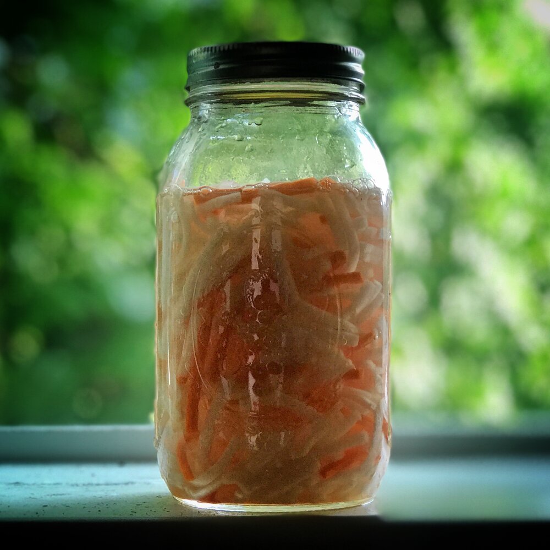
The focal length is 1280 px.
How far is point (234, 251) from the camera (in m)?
0.49
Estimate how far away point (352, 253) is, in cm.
49.5
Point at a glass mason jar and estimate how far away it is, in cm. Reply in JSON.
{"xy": [273, 283], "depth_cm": 48.4}
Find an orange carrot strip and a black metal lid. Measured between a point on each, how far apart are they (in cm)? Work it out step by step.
Orange carrot strip: pixel (192, 406), depth ~ 49.5 cm
Black metal lid: pixel (274, 63), depth ~ 49.2 cm
Offset across the image ~ 13.6 cm
Depth offset = 49.5 - 49.2 = 0.3 cm
Straight-line distance = sqrt(offset across the image**2 + depth offset**2) = sqrt(13.6**2 + 0.3**2) = 13.6 cm
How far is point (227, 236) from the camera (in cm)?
49.1
